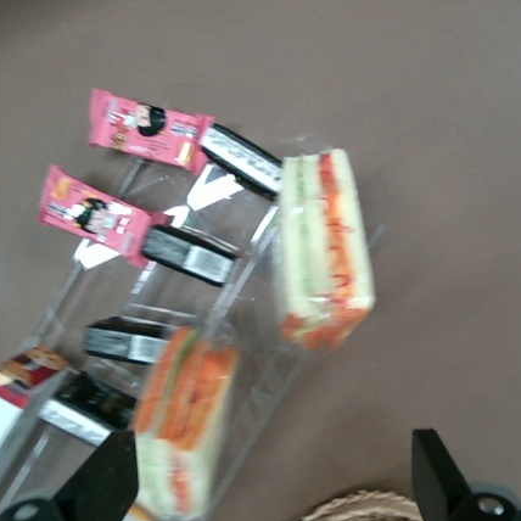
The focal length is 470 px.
Q: Could you estimate how far the sandwiches at (324, 248) is from the fingertips of the gripper?
A. 15.5 centimeters B. 3.5 centimeters C. 9.4 centimeters D. 5.7 centimeters
A: A.
